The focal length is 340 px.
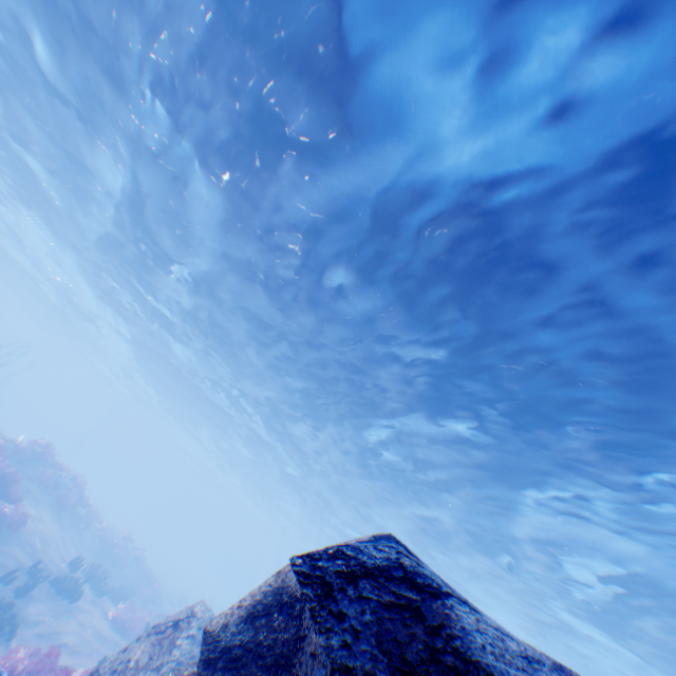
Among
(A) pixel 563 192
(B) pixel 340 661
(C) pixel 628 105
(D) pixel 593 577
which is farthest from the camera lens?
(D) pixel 593 577

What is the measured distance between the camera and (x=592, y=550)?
14.7m

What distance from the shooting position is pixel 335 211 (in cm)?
1016

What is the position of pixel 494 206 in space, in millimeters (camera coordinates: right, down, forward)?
(3598, -3017, 7754)

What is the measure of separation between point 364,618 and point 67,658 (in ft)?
52.3

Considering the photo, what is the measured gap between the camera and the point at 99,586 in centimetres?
1731

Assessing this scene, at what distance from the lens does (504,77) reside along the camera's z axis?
6.24 metres

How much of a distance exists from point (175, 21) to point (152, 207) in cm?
794

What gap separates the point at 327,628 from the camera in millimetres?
1695

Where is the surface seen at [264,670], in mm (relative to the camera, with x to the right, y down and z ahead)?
(-550, 2488, 2531)

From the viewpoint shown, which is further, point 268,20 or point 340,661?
point 268,20

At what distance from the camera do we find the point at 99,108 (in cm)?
1273

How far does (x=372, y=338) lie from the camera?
43.1 ft

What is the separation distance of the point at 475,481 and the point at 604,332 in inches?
407

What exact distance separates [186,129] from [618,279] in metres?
13.0

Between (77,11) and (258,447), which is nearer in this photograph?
(77,11)

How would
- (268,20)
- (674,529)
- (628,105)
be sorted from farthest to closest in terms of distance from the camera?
(674,529), (268,20), (628,105)

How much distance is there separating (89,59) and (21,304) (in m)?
57.5

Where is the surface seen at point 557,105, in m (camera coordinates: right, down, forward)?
(3.96, -4.21, 6.11)

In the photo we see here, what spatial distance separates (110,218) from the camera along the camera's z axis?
59.2 feet

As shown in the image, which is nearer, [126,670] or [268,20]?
[126,670]

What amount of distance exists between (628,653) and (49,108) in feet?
133

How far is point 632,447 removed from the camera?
10078 millimetres
